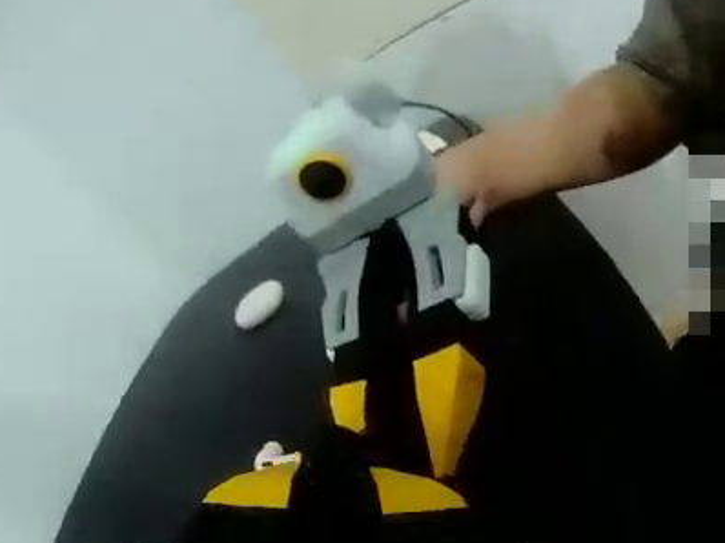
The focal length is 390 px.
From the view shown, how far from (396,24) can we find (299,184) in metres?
0.480

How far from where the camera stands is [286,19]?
515mm

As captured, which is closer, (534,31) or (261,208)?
(534,31)

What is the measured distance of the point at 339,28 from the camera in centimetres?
52.2

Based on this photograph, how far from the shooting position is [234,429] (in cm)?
26.9

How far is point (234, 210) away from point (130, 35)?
0.413 metres

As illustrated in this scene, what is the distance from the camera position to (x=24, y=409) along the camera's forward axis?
389 mm

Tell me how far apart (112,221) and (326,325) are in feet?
2.468

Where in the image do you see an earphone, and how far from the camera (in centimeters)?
[257,307], 39.0 centimeters

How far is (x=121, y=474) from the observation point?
335 millimetres

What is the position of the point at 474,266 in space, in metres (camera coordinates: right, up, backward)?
(0.048, 0.002, -0.160)

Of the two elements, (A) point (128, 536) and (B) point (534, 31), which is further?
(B) point (534, 31)

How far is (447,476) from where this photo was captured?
0.406 ft

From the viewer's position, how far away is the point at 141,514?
24.9cm

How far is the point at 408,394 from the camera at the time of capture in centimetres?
14.9

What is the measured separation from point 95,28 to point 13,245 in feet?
1.427

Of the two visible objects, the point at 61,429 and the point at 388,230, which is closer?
the point at 388,230

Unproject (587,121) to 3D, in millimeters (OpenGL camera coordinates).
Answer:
(157, 105, -220)
